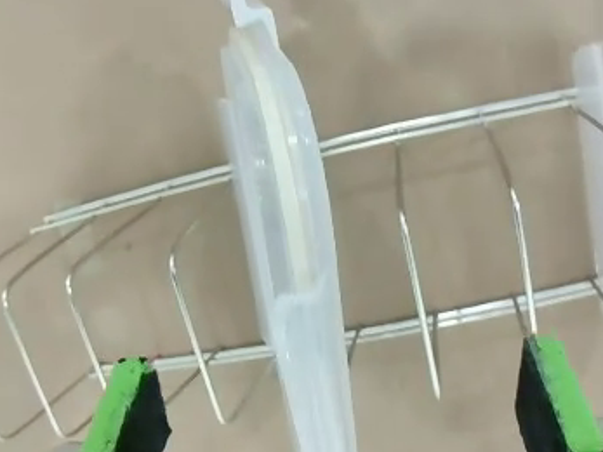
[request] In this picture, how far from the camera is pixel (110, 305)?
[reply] ~0.327 metres
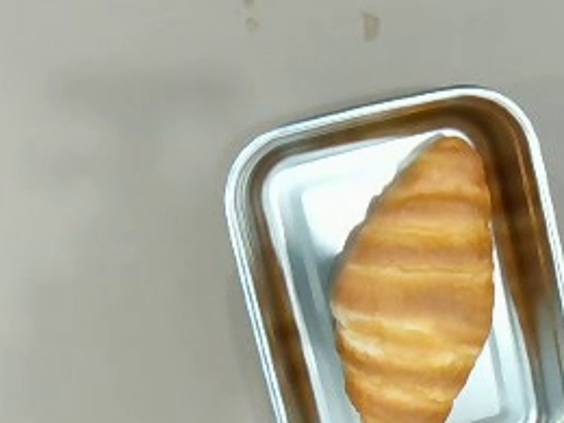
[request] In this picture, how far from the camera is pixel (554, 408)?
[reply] ~0.359 metres
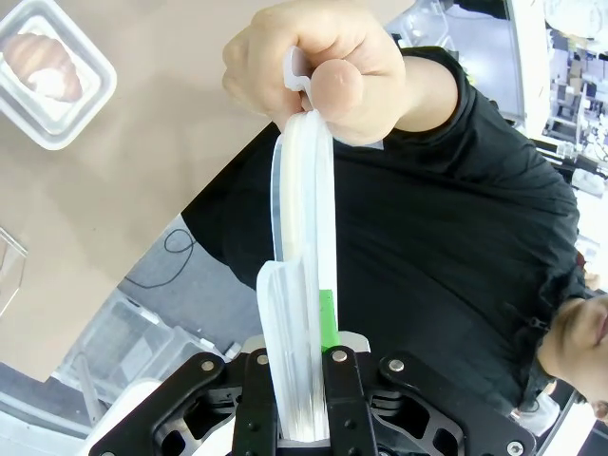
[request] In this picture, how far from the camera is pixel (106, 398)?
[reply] ~1.454 metres
